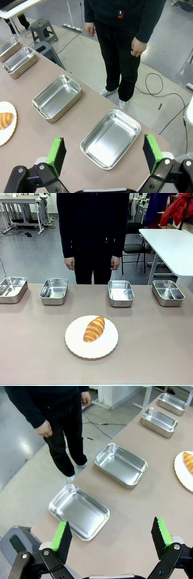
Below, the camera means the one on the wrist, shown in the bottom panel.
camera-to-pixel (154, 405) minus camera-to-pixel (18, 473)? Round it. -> About -36 inches.
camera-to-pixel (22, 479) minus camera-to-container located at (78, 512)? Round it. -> About 45 inches.
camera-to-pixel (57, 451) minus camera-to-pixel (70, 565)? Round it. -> About 28 inches.
